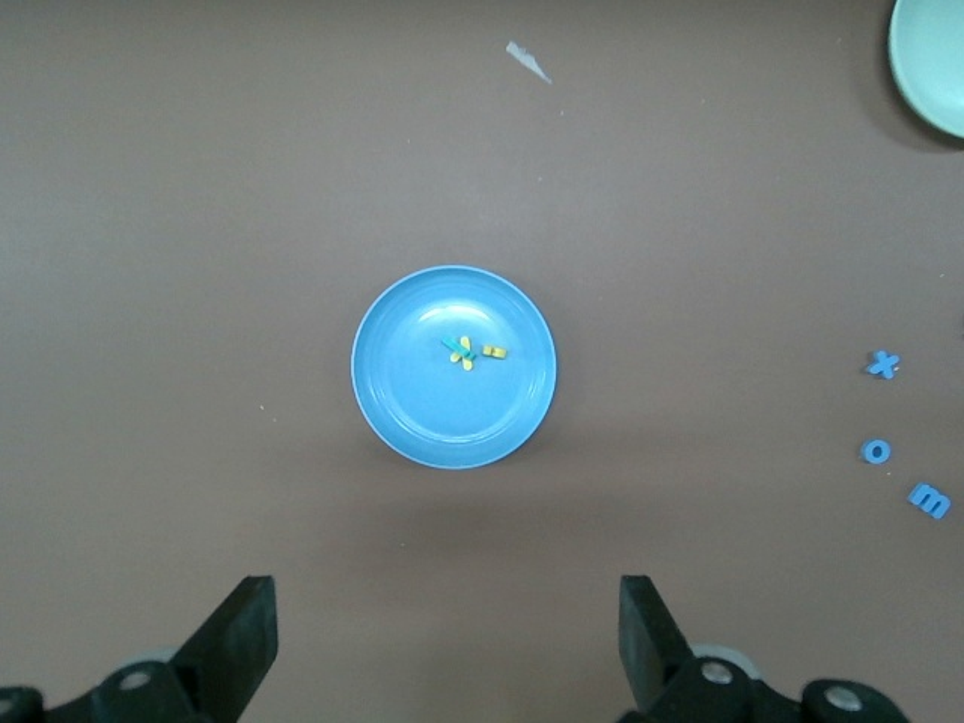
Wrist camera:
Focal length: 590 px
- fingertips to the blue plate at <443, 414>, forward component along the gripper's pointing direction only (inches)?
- 16.5 inches
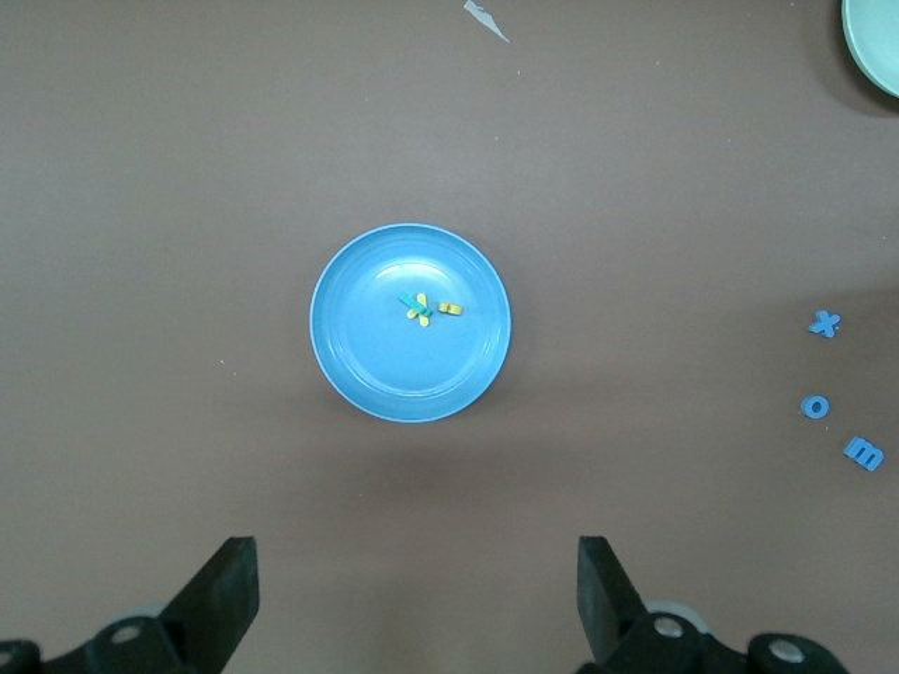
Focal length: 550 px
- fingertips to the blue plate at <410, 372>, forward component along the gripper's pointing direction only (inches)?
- 15.6 inches
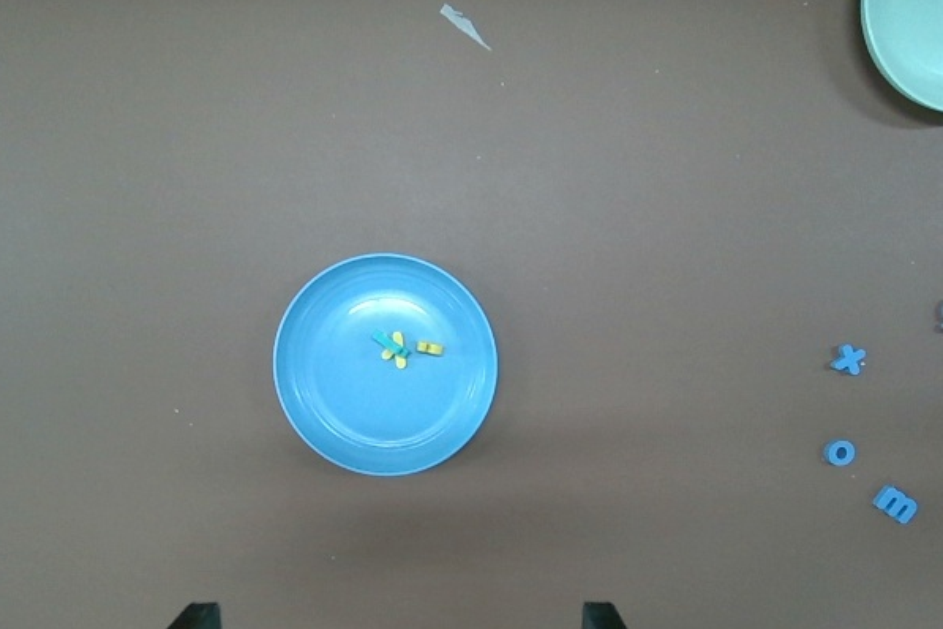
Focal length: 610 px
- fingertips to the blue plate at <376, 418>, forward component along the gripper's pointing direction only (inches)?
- 15.7 inches
